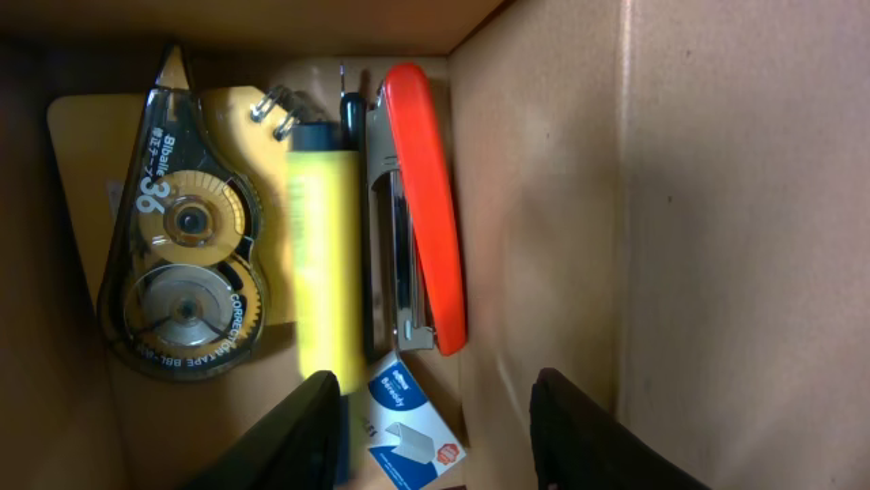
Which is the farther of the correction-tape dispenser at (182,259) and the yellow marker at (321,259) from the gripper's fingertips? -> the correction-tape dispenser
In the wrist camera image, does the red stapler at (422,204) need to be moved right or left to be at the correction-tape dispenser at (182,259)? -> left
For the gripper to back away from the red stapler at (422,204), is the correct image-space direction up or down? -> down
